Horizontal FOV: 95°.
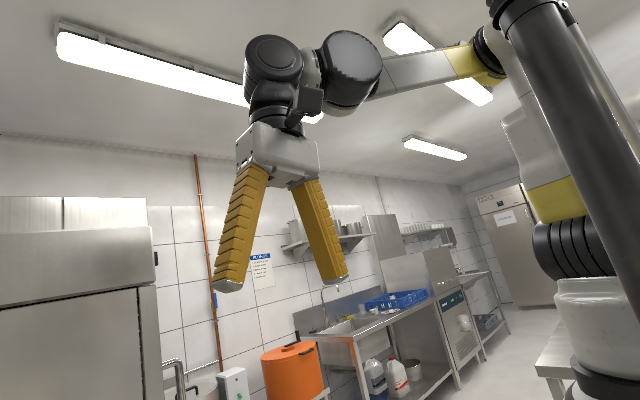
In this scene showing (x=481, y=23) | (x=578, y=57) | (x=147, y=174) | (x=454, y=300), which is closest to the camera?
(x=578, y=57)

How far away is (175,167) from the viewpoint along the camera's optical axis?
2.396m

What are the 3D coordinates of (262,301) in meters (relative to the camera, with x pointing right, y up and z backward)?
(-0.494, -0.873, -2.513)

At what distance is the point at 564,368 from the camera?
3.299 feet

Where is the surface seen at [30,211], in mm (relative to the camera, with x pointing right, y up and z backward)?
(-1460, -58, -1474)

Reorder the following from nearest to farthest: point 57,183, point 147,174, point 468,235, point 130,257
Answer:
point 130,257, point 57,183, point 147,174, point 468,235

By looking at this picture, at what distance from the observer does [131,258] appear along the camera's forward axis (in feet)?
2.147

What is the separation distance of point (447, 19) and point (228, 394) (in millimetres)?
2468

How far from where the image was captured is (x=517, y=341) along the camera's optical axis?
12.294 feet

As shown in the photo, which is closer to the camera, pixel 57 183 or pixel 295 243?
pixel 57 183

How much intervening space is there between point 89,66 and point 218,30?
0.592 m

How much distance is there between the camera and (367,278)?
11.470 feet

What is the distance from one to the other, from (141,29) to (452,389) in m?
3.731

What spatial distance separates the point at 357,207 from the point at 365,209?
0.523ft

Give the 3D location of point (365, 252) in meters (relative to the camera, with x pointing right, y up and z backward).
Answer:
(0.565, -0.652, -3.629)

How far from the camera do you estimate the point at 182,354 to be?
200.0 centimetres

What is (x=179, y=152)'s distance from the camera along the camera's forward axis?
242.7 centimetres

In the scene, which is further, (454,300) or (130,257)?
(454,300)

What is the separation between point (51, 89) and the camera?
1518 mm

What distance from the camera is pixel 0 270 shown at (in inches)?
20.42

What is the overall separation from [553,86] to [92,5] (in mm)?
1577

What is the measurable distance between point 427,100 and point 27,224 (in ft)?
9.090

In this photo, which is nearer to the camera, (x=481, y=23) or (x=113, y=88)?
(x=113, y=88)
